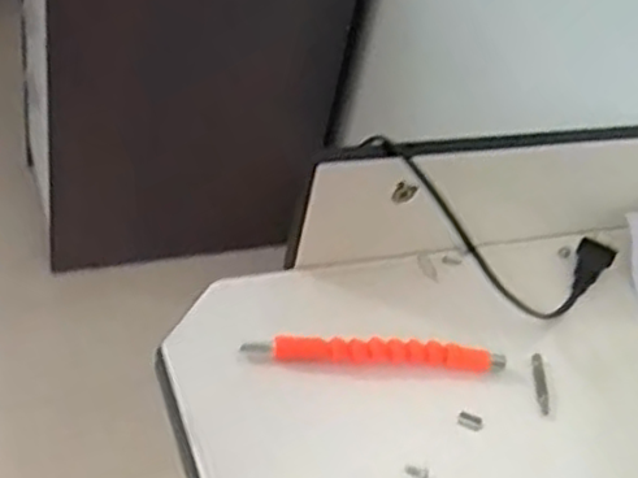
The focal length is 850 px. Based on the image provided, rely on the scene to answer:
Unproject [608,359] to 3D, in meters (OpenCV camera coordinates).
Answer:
(0.194, 0.080, 0.586)

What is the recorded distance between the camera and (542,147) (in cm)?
60.9

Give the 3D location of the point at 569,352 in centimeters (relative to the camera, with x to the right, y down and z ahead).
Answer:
(16.8, 7.6, 58.6)

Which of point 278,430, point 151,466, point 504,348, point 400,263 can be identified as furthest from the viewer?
point 151,466

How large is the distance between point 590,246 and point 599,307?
0.06 metres

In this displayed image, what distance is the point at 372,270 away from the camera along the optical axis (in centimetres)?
61.5

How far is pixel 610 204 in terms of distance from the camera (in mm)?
678

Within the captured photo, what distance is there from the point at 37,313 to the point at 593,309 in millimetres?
1191

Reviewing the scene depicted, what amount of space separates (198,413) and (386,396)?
0.12 m

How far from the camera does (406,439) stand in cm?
50.6

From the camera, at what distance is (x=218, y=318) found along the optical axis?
53.9 centimetres

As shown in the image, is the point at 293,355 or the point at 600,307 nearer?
the point at 293,355

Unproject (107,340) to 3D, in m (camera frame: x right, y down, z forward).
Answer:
(-0.369, 0.178, 1.477)

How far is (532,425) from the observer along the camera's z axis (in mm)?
531

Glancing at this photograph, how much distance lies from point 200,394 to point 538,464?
7.96 inches

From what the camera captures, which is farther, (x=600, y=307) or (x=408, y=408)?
(x=600, y=307)

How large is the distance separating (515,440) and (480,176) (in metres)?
0.18

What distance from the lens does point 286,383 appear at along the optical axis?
20.62 inches

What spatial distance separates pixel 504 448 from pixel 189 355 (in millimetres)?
197

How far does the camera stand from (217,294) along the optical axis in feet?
1.83

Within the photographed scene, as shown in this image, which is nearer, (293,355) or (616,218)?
(293,355)

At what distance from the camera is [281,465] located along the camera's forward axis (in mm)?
492

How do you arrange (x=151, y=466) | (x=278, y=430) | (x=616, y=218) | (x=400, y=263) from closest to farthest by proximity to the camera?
1. (x=278, y=430)
2. (x=400, y=263)
3. (x=616, y=218)
4. (x=151, y=466)
